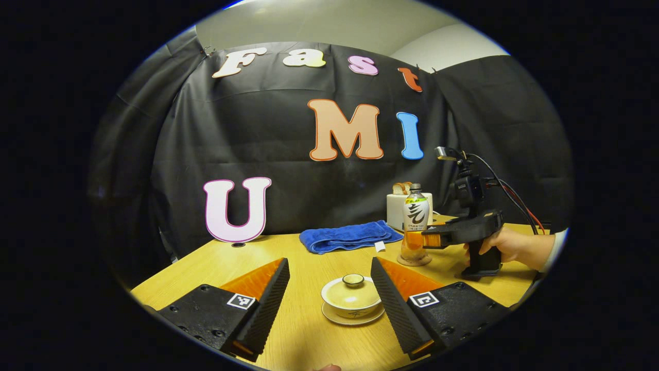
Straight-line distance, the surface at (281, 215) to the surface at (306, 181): 199mm.
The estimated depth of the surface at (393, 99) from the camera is 783mm.
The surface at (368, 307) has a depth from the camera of 141mm.
